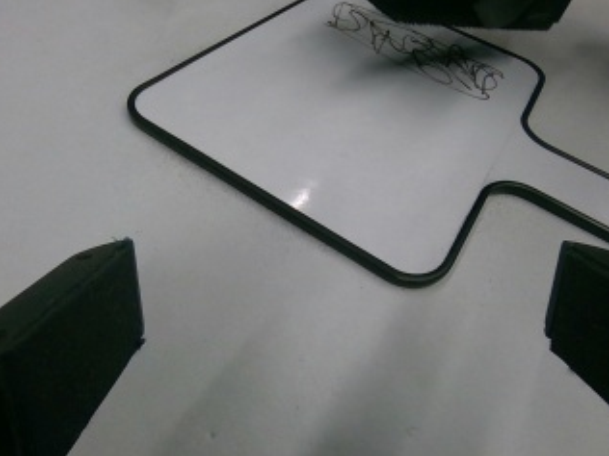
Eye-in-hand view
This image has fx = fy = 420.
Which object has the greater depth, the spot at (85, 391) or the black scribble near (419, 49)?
The black scribble near (419, 49) is farther.
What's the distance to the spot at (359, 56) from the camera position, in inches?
Estimated at 9.6 inches.
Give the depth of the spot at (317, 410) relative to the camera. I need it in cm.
The camera is 12.6 centimetres from the spot at (317, 410).
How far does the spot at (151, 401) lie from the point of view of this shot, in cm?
12.1 centimetres or so.
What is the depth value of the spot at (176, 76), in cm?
Estimated at 20.9 centimetres.
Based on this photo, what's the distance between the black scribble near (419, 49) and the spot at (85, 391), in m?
Straight line: 0.259 metres.
